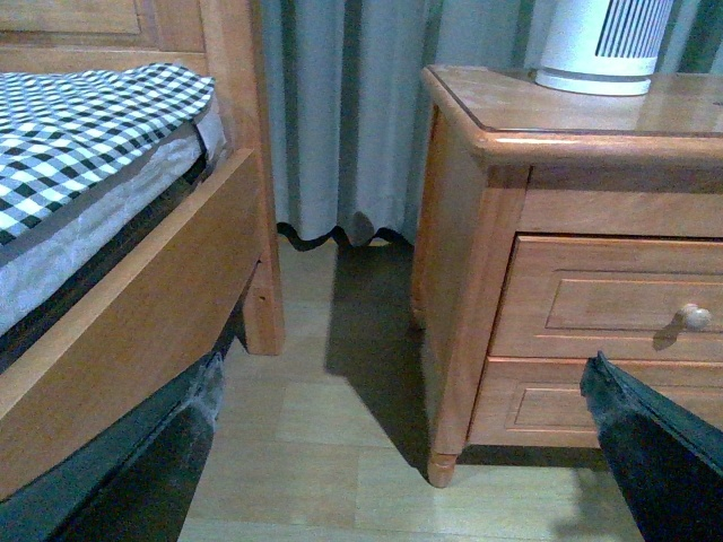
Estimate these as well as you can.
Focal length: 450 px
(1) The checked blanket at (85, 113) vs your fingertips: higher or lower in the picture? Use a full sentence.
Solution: The checked blanket at (85, 113) is higher in the picture.
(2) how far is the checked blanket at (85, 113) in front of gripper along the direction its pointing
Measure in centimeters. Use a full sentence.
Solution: The along-axis distance from the fingertips to the checked blanket at (85, 113) works out to 32.0 cm.
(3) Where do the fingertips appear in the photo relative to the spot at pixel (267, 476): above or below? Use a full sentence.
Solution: The fingertips appear above the spot at pixel (267, 476) in the photo.
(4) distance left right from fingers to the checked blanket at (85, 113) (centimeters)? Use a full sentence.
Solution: The left/right gap between the gripper fingers and the checked blanket at (85, 113) measures 24.2 cm left.
